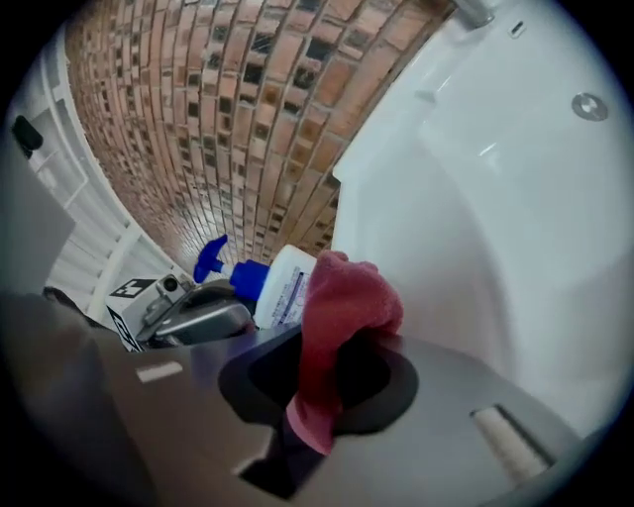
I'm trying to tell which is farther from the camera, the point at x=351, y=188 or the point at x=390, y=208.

the point at x=351, y=188

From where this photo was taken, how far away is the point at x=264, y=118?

29.8 cm

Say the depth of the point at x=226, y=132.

32.9 cm

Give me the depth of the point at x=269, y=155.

39.3 cm

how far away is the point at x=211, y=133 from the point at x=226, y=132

6.0 cm

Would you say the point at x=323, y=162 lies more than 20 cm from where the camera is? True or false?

true

